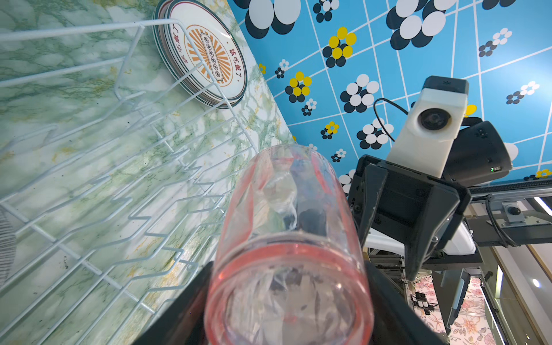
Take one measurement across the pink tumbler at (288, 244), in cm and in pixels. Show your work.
True size ≈ 5.4 cm
Edges: (218, 244), (359, 244)
Apparent size = 359 − 218 = 141 px
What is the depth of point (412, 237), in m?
0.16
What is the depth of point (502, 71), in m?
0.47
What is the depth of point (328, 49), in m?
0.56
